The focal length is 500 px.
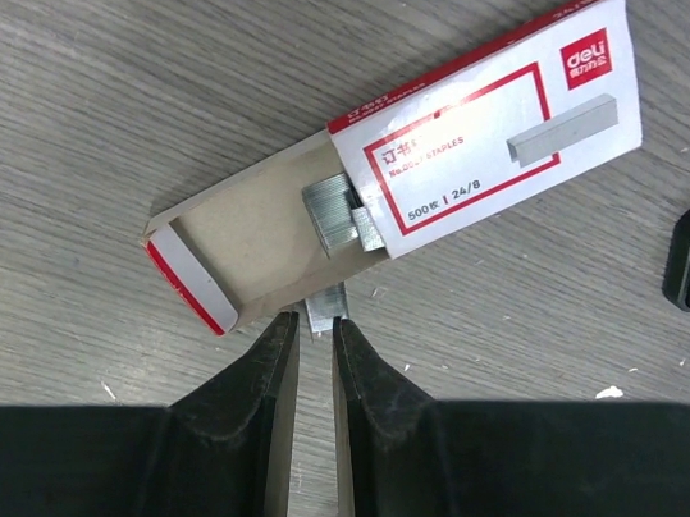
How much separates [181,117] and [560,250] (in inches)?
4.53

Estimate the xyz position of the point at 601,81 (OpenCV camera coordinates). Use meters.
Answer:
(0.058, -0.040, 0.118)

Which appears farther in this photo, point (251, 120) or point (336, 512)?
point (336, 512)

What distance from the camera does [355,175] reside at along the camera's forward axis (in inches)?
4.75

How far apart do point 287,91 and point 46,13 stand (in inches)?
2.15

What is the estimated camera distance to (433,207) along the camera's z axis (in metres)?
0.13

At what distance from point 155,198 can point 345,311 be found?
0.07m

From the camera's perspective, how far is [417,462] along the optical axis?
0.143ft

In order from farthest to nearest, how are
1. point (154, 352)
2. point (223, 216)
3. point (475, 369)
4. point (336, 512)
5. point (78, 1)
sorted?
point (336, 512)
point (475, 369)
point (154, 352)
point (223, 216)
point (78, 1)

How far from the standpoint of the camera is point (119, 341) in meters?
0.15

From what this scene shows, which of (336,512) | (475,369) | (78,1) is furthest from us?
(336,512)

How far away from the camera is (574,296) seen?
16.6 centimetres

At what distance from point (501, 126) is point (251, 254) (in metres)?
0.07

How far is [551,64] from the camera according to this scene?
11.4cm

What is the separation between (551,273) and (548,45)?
7.3 cm

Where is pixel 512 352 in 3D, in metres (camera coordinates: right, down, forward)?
(0.058, 0.033, 0.175)

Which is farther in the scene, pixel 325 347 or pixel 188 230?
pixel 325 347

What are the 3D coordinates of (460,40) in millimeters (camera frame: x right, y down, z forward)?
(27, -51, 120)

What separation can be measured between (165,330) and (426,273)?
0.270ft

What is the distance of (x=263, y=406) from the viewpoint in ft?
0.26

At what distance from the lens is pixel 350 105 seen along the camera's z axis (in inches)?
4.92

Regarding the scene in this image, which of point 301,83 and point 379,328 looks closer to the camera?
point 301,83

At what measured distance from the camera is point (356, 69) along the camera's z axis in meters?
0.12
